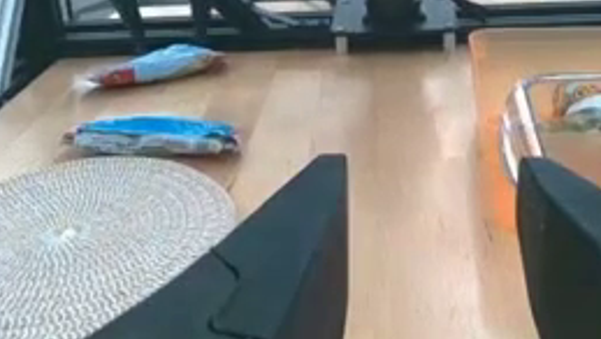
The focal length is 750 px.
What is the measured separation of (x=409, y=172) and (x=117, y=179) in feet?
0.630

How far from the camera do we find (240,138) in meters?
0.566

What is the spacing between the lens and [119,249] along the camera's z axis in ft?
1.430

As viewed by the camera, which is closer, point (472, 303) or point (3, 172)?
point (472, 303)

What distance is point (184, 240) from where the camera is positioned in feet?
1.434

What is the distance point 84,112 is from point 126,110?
1.32 inches

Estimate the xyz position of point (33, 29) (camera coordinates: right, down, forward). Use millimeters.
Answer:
(-260, -139, 752)

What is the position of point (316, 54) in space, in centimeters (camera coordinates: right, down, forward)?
(1.7, -11.1, 72.1)

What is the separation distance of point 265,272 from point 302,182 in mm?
26

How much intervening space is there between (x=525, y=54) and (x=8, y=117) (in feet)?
1.401

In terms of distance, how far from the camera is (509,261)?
16.14 inches

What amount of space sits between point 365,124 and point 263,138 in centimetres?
7.9

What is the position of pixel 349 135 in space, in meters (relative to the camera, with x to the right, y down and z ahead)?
(0.037, -0.026, 0.559)

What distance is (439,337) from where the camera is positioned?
36.3 centimetres

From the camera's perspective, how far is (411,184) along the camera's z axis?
491 millimetres

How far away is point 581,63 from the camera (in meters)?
0.586

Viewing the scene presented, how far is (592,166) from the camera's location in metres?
0.391

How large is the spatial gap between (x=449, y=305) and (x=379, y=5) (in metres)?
0.410

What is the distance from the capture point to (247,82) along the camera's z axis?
0.668 metres
